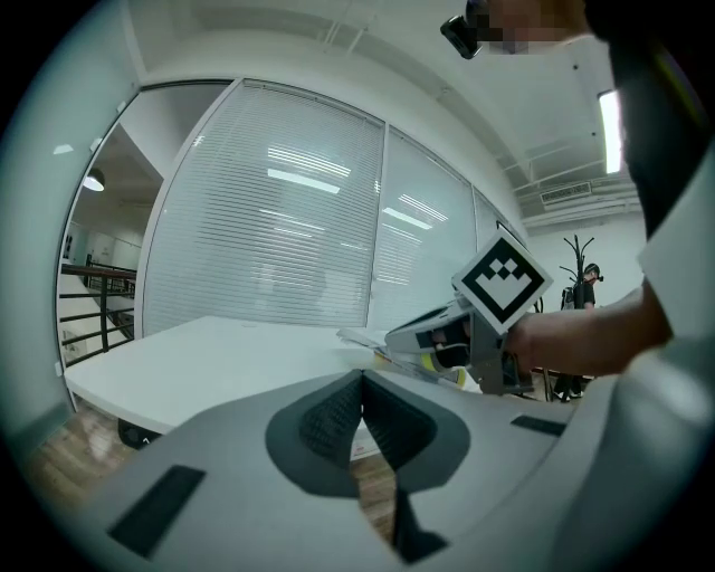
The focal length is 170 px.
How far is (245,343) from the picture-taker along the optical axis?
0.371 meters

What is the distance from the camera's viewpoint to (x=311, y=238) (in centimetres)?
76.7

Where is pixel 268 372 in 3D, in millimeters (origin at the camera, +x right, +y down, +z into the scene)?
(-162, 159, 267)

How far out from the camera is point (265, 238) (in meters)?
0.677

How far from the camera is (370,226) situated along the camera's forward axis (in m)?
0.903

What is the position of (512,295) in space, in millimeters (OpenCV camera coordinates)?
(132, 8, 114)

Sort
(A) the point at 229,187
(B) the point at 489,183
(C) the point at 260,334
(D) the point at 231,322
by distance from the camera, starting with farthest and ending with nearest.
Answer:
1. (B) the point at 489,183
2. (A) the point at 229,187
3. (D) the point at 231,322
4. (C) the point at 260,334

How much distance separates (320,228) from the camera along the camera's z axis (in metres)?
0.786

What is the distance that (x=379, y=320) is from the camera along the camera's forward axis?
2.966 ft

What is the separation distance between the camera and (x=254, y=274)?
2.144 feet

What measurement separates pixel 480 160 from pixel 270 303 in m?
2.859

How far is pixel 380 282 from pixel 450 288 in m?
0.641

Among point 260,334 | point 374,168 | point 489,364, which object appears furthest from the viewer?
point 374,168

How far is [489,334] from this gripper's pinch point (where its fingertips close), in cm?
12.4

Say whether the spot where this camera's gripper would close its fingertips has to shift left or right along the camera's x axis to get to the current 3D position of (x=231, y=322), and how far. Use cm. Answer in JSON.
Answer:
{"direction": "left", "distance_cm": 48.0}

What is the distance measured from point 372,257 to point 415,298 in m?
0.383

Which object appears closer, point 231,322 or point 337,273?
point 231,322

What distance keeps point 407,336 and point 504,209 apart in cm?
285.5

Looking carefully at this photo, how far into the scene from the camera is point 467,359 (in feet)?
0.582

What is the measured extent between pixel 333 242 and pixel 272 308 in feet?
1.385

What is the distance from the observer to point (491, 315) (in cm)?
12.4

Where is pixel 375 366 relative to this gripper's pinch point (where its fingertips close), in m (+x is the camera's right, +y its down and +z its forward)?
(0.033, 0.131, 0.250)

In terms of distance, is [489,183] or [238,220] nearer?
[238,220]

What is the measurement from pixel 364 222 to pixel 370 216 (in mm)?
59

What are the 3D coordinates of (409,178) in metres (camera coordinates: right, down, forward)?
(0.369, -0.769, 1.055)

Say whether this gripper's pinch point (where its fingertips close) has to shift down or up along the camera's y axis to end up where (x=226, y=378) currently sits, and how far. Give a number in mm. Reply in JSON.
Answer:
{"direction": "down", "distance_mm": 97}

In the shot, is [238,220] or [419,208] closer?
[238,220]
